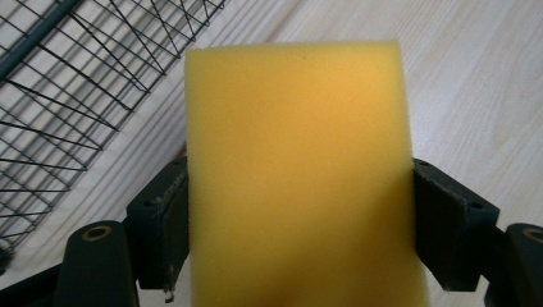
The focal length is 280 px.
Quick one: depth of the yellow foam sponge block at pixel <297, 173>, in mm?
About 79 millimeters.

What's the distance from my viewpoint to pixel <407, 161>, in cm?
About 8.2 centimeters.

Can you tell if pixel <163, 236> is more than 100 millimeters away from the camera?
Nope.

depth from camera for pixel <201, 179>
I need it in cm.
About 7.9 centimeters.

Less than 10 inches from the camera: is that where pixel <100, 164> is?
Yep.

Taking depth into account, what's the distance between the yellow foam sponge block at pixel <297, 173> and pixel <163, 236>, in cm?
About 3.8 centimeters.

